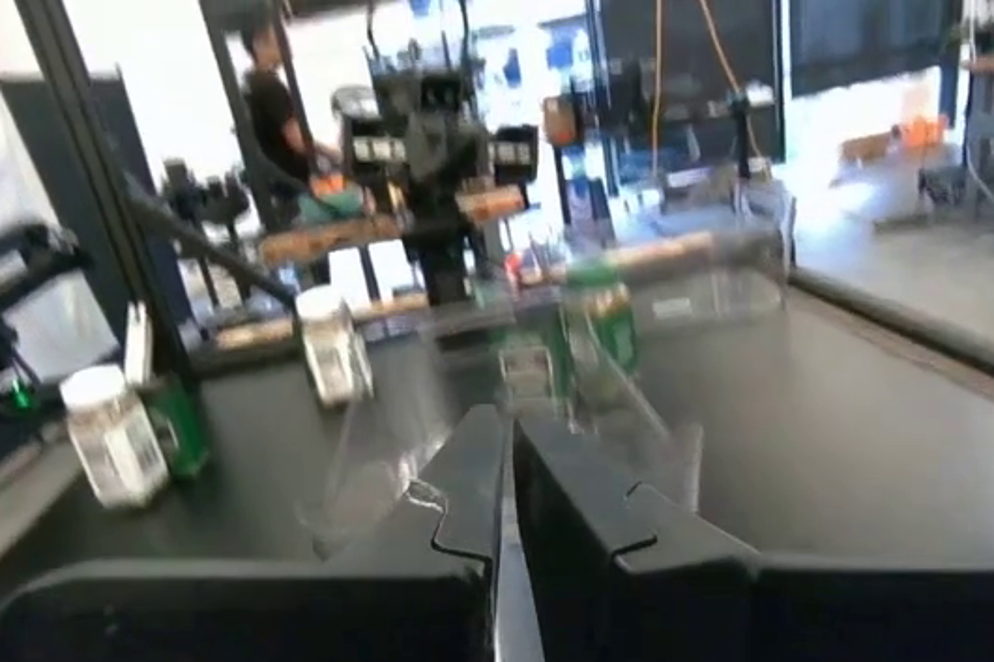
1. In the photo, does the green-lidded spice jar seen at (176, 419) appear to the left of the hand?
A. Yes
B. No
A. Yes
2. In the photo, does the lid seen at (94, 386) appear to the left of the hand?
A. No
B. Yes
B. Yes
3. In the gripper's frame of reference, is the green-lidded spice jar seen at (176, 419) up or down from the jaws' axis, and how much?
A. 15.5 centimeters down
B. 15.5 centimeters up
A. 15.5 centimeters down
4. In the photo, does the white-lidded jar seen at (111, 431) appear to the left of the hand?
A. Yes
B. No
A. Yes
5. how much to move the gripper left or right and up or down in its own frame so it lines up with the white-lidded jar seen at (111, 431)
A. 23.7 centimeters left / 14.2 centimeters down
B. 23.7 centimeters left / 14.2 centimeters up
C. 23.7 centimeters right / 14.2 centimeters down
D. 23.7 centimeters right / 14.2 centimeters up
A. 23.7 centimeters left / 14.2 centimeters down
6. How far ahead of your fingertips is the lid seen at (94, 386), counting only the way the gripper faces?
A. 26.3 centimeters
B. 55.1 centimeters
A. 26.3 centimeters
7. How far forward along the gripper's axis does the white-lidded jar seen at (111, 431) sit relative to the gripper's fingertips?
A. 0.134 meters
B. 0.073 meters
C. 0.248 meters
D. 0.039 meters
C. 0.248 meters
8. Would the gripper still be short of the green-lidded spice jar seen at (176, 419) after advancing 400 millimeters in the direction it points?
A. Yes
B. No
B. No
